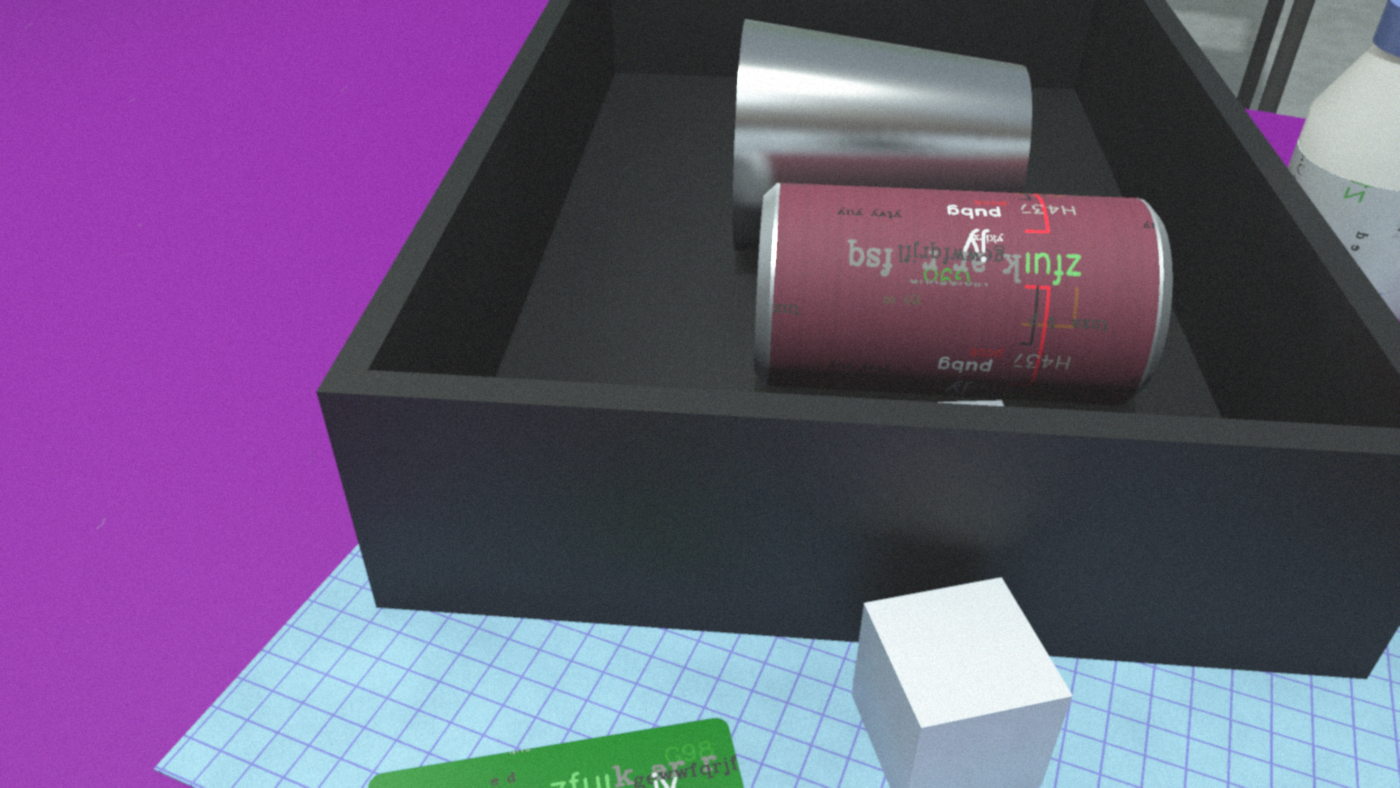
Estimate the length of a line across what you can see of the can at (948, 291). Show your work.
Actual span ≈ 12.0 cm
Edges: (758, 281), (1170, 304)
Span in the image = √((1170 - 758)² + (304 - 281)²) = 413 px
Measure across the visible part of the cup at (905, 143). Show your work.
Actual span ≈ 10.4 cm
Edges: (735, 134), (1028, 151)
Span in the image = √((1028 - 735)² + (151 - 134)²) = 293 px
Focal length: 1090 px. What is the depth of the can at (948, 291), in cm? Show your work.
Distance from the camera = focal length × actual span / span in the image = 1090 × 12.0 / 413 = 31.7 cm
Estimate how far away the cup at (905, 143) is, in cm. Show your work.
Distance from the camera = focal length × actual span / span in the image = 1090 × 10.4 / 293 = 38.7 cm
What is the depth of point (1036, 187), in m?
0.48
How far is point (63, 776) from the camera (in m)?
0.26
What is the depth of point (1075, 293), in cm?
31.8
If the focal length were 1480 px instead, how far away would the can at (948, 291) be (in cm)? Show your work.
Distance from the camera = focal length × actual span / span in the image = 1480 × 12.0 / 413 = 43.0 cm
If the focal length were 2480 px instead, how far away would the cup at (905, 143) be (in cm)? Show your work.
Distance from the camera = focal length × actual span / span in the image = 2480 × 10.4 / 293 = 88.0 cm
